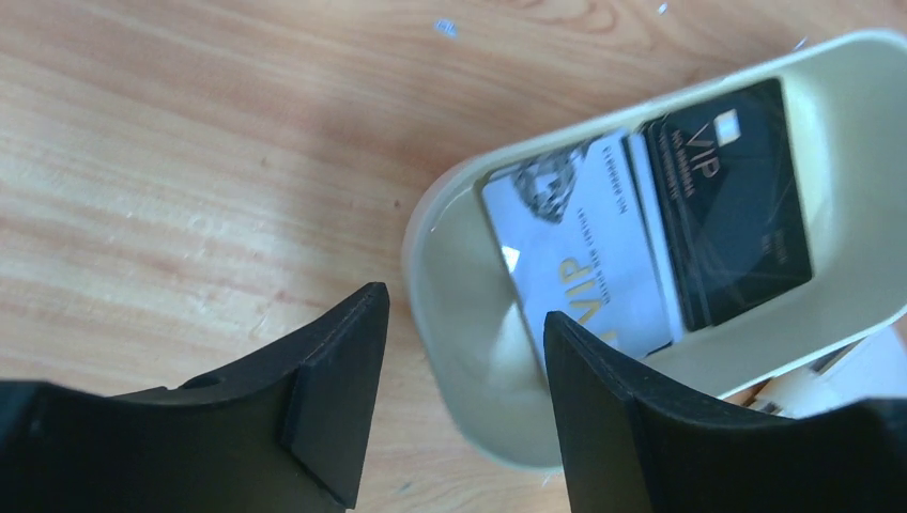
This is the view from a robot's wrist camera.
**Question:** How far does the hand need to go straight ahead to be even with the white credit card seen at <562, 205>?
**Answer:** approximately 3.9 centimeters

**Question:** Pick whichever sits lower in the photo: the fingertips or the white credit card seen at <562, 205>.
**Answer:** the fingertips

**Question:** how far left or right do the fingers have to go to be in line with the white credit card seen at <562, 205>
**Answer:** 3.5 centimeters to the right

